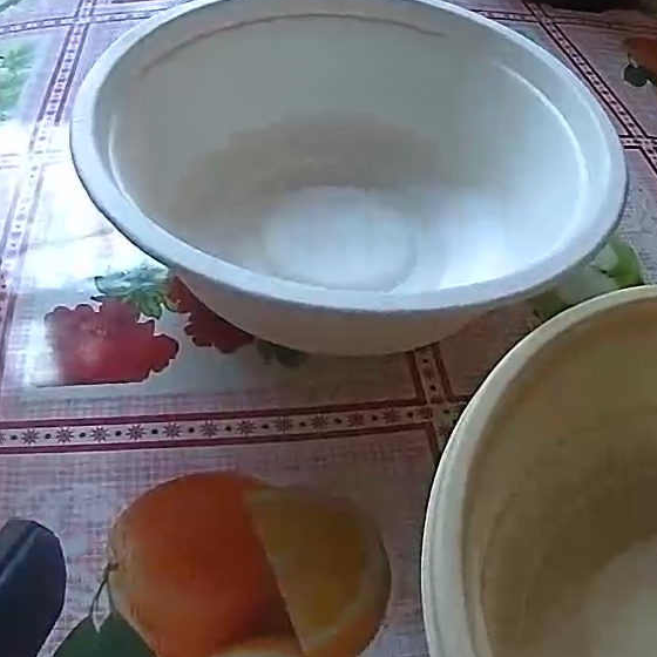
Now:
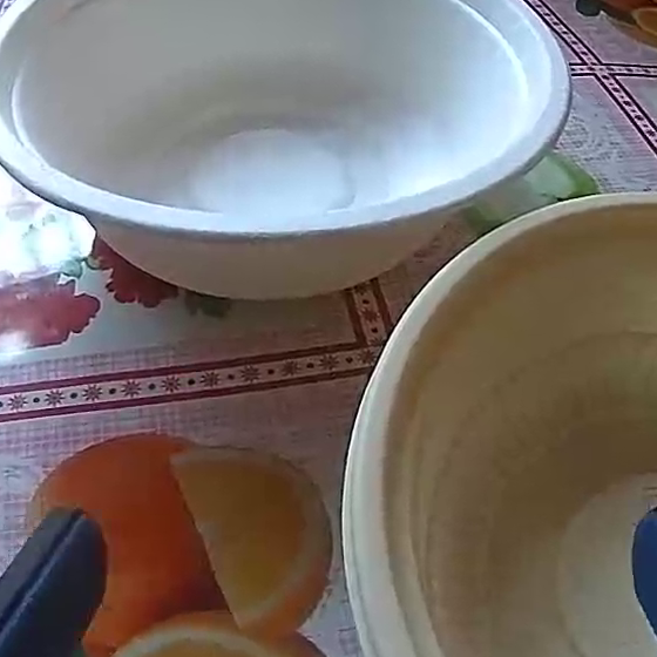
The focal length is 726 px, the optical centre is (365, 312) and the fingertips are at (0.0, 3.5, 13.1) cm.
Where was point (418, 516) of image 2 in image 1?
[481, 565]
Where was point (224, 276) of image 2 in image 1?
[300, 332]
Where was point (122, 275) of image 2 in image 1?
[200, 319]
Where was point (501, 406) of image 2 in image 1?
[550, 469]
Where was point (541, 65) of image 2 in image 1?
[601, 152]
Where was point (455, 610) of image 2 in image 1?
[499, 647]
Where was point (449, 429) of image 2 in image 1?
[507, 489]
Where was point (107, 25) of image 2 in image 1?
[190, 76]
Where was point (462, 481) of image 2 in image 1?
[512, 536]
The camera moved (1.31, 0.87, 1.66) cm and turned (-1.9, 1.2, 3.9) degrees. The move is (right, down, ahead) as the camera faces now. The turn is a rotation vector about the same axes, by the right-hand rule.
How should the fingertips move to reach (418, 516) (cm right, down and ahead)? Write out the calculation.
Same point in image 1: (481, 565)
Lens distortion: too large to triangulate
Estimated depth: about 11.0 cm
Right of the camera = (x - centre x) * depth / focal length = (418 - 365) * 11.0 / 726 = 0.8 cm
Down from the camera = (y - centre y) * depth / focal length = (516 - 312) * 11.0 / 726 = 3.1 cm
Offset = (right, down, depth) - fingertips = (0.8, 3.1, 11.0) - (0.0, 3.5, 13.1) = (0.8, -0.4, -2.1) cm
Between the fingers? yes
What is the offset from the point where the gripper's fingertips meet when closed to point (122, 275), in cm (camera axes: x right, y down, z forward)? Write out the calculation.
Same point in image 1: (200, 319)
Lens distortion: too large to triangulate
Estimated depth: about 18.4 cm
Right of the camera: about -6.4 cm
Down from the camera: about -1.0 cm
Offset = (right, down, depth) - fingertips = (-6.4, -1.0, 18.4) - (0.0, 3.5, 13.1) = (-6.4, -4.5, 5.3) cm
Between the fingers? no
